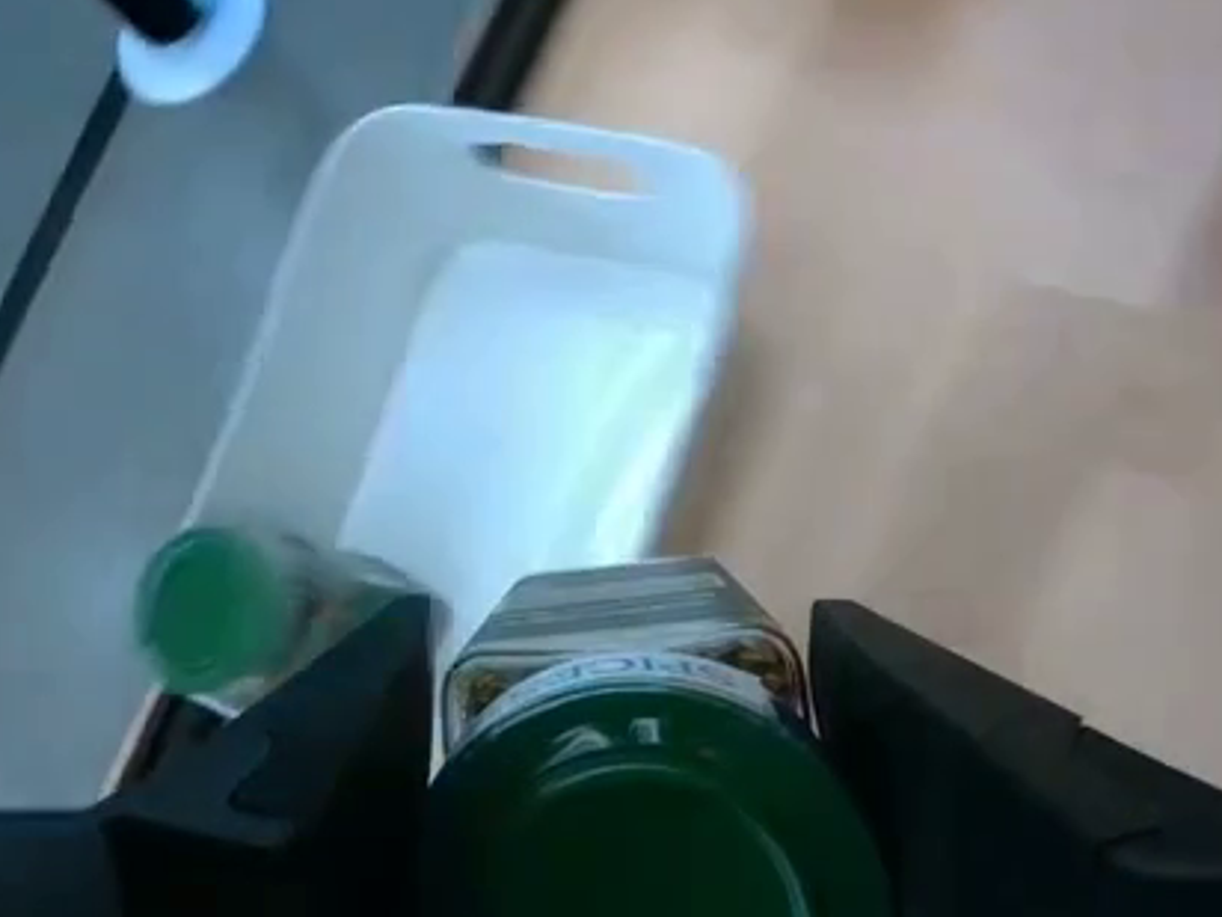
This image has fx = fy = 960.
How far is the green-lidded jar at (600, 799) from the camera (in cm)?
8.0
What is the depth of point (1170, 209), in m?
0.294
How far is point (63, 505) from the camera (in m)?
1.498
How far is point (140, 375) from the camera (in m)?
1.496
